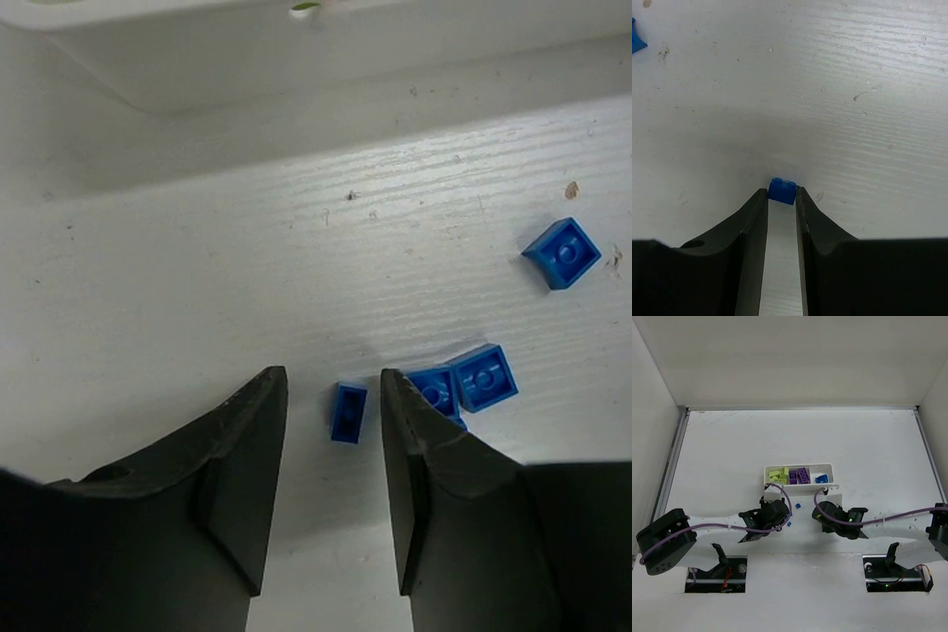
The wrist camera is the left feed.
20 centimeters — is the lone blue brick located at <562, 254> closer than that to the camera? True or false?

true

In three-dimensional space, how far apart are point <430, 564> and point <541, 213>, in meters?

approximately 0.12 meters

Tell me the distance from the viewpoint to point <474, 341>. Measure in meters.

approximately 0.16 meters

